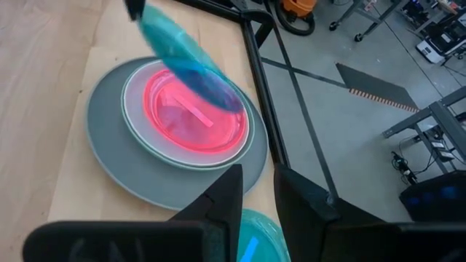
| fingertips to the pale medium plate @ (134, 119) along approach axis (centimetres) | 18.3 |
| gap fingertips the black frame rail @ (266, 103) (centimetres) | 36.0 |
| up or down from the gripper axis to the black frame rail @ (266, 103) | down |
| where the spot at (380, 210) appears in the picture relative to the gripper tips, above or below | below |
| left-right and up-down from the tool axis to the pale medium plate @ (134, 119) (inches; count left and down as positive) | [5.2, 1.3] |
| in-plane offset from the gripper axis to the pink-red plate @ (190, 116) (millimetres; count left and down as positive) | [75, 45] |
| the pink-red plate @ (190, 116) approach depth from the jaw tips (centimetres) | 24.3 |
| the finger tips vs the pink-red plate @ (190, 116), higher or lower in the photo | lower |
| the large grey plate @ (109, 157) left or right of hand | left |
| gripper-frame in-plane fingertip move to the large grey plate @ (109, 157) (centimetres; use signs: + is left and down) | [15.6, 6.9] |
